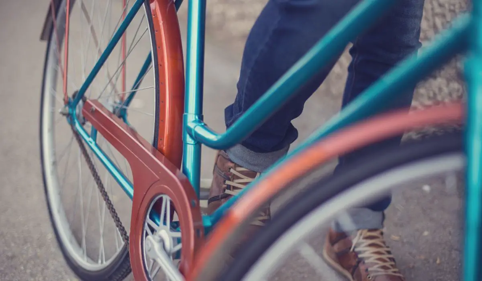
Does the teal tube in foreground seen at (381, 92) fit in 0.019 m of space side to side? Answer yes or no. -> no
what depth is the teal tube in foreground seen at (381, 92) at
Measure in meters. -> 0.82 m
How wide is the brown leather shoe seen at (231, 185) where the fingers would close on it in meters? -> 0.11 m
Compute the depth of the bicycle chain in camera coordinates. Measure in meters. -> 1.36 m
